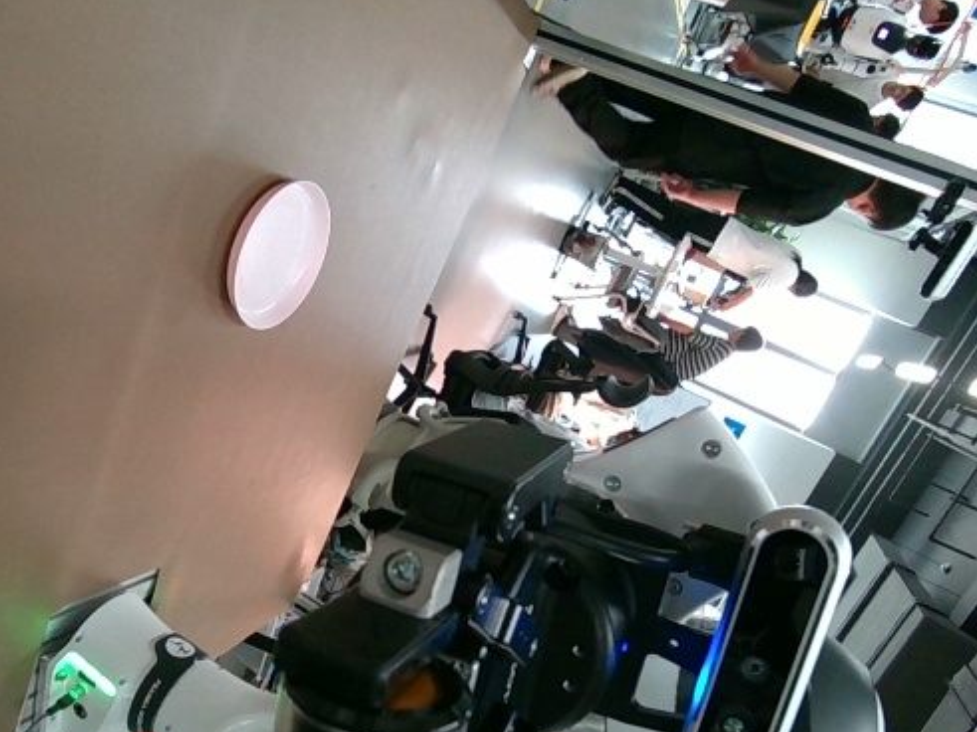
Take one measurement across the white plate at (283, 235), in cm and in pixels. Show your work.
True size ≈ 18.6 cm
Edge pixels: (248, 326), (306, 182)
Apparent size = √((306 - 248)² + (326 - 182)²) = 155 px
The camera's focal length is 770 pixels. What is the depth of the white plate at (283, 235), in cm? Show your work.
Depth = focal length · true size / apparent size = 770 · 18.6 / 155 = 92.4 cm
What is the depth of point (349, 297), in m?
1.190
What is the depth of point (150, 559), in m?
1.045
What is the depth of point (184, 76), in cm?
68.3
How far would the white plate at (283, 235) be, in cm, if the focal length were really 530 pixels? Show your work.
Depth = focal length · true size / apparent size = 530 · 18.6 / 155 = 63.6 cm
